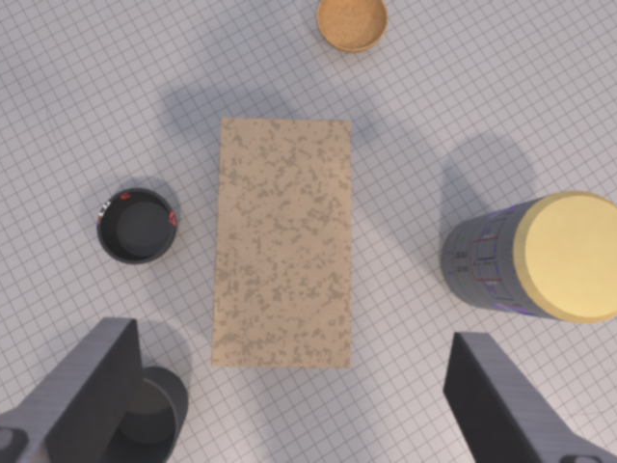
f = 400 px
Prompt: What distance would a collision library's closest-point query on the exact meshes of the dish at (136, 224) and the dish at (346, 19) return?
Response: 0.185 m

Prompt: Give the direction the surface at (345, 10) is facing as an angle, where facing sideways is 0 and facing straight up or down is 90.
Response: 90°

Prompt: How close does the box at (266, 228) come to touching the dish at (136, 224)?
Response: 0.038 m

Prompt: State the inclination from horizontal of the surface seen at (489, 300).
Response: 90°

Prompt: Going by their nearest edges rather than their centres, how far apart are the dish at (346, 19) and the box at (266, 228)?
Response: 0.079 m

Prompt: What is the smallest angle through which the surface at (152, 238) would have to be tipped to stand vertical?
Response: 90°

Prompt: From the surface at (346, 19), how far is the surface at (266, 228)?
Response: 0.209 m

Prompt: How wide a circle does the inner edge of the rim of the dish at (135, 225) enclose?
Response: 0.053 m

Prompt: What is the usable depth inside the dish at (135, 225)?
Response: 0.019 m

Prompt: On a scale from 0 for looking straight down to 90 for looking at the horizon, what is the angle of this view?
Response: 8°

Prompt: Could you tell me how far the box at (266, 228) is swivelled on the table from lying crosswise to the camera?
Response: 89°

